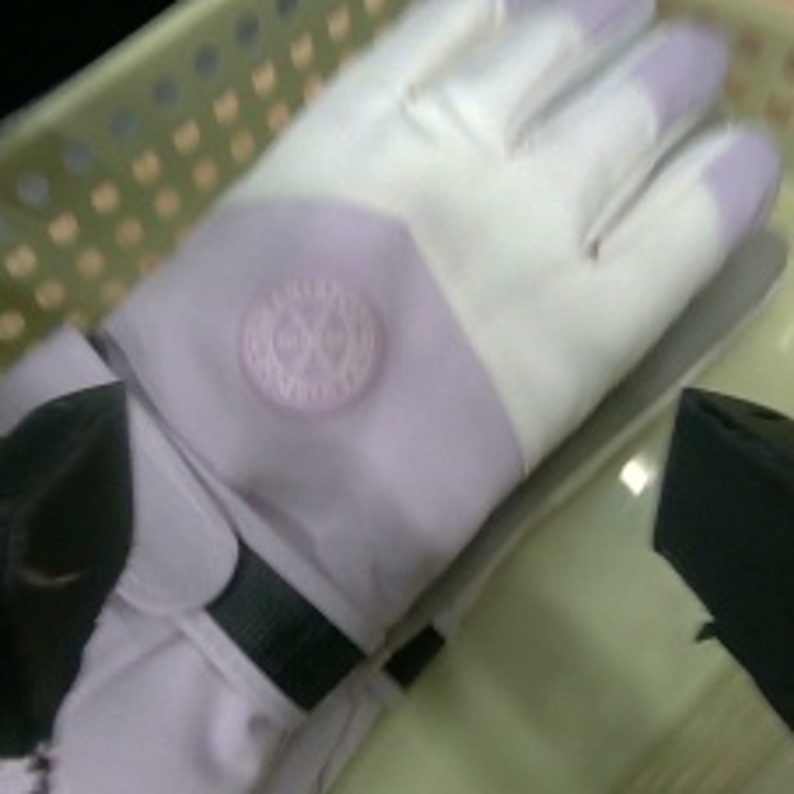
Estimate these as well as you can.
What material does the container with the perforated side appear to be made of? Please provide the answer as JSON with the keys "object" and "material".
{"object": "container with perforated side", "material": "plastic"}
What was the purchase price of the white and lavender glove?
The photo cannot show its price.
How long would the cuff strap at 281,634 be if I held it up to a ruler in cm? Just the number.
2.8
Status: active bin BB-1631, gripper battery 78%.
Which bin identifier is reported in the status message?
The reported bin identifier is BB-1631.
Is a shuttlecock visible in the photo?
No, none is visible.
